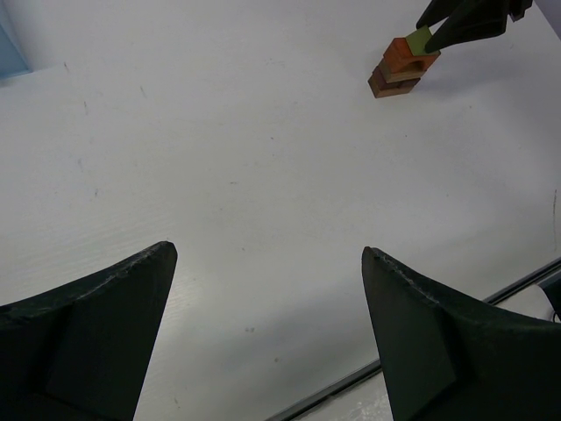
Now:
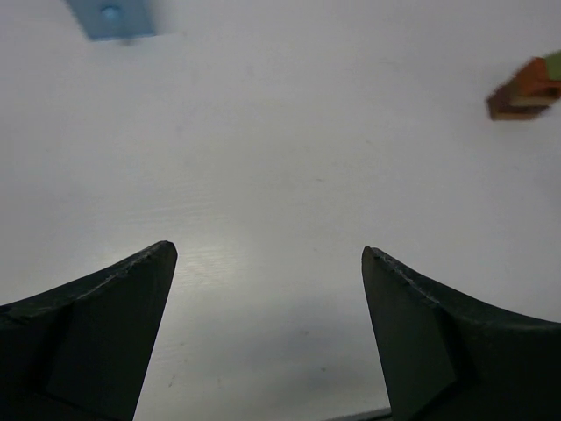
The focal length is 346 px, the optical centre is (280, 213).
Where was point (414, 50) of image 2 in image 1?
[296, 48]
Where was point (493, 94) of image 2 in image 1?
[371, 75]
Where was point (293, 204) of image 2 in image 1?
[213, 211]
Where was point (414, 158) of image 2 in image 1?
[317, 144]
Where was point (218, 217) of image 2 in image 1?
[141, 240]
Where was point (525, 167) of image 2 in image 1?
[413, 133]
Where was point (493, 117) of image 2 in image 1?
[376, 96]
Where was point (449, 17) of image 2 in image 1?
[320, 15]
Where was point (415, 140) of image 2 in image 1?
[314, 129]
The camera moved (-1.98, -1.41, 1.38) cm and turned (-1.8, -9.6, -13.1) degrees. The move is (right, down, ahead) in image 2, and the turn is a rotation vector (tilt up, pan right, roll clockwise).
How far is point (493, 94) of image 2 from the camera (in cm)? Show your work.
Match in image 1: (371, 75)
Lens distortion: small
Corrected for the turn = (371, 75) rotated by (1.8, 9.6, 13.1) degrees = (471, 85)
Parallax in x = 471 - 493 = -22 px
Pixels from centre = 471 - 280 = 191 px
Depth = (focal length × move right - pixels from centre × move ahead) / parallax = (346 × (-1.98) - 191 × 1.38) / (-22) = (-685.08 - 263.58) / (-22) = -948.66 / (-22) = 43.1 cm
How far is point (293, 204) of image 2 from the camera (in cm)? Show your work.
Match in image 1: (213, 211)
Lens distortion: small
Corrected for the turn = (213, 211) rotated by (1.8, 9.6, 13.1) degrees = (275, 192)
Parallax in x = 275 - 293 = -18 px
Pixels from centre = 275 - 280 = -5 px
Depth = (focal length × move right - pixels from centre × move ahead) / parallax = (346 × (-1.98) - (-5) × 1.38) / (-18) = (-685.08 - (-6.9)) / (-18) = -678.18 / (-18) = 37.7 cm
